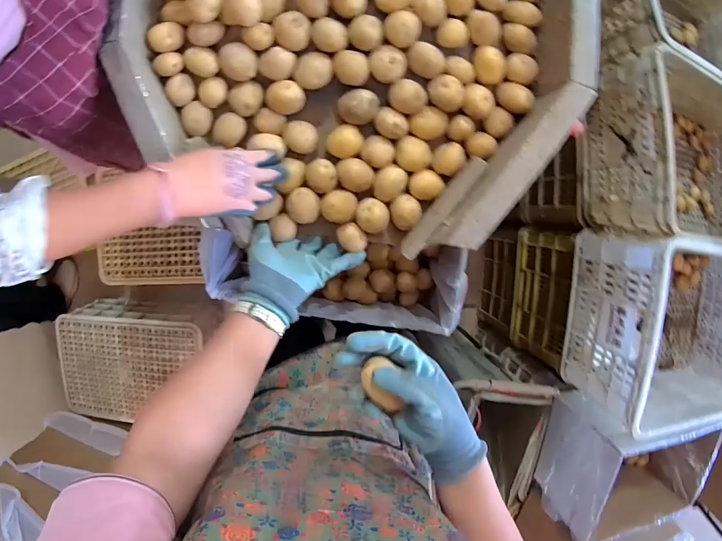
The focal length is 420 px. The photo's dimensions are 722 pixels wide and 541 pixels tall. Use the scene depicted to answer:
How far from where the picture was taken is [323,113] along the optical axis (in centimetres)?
53.5

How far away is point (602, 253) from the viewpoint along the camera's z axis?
0.738m

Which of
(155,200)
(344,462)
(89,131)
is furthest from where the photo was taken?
(89,131)

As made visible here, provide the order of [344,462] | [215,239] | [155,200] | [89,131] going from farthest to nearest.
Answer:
[215,239] > [89,131] > [344,462] > [155,200]

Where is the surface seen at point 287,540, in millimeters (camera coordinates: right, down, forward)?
(-48, 197, 252)

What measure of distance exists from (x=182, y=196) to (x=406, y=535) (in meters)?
0.388

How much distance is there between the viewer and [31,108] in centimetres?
33.6

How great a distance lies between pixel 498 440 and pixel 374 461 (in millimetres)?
642

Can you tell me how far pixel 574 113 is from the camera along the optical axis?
1.430 ft

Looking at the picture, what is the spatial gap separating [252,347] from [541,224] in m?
0.873

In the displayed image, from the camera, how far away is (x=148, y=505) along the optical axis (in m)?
0.259

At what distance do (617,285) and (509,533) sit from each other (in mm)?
517

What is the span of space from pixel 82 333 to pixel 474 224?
1.161m

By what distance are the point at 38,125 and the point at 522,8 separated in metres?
0.643

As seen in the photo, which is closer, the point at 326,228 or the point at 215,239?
the point at 326,228

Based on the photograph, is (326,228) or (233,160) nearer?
(233,160)

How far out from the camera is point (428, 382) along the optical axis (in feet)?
1.225

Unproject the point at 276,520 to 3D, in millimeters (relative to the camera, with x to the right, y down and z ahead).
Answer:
(-61, 195, 276)

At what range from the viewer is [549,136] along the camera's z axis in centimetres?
44.3

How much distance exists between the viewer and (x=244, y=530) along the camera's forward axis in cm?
25.7

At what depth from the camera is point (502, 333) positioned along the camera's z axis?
1.232m

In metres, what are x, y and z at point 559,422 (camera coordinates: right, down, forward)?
(0.458, 0.326, 0.813)
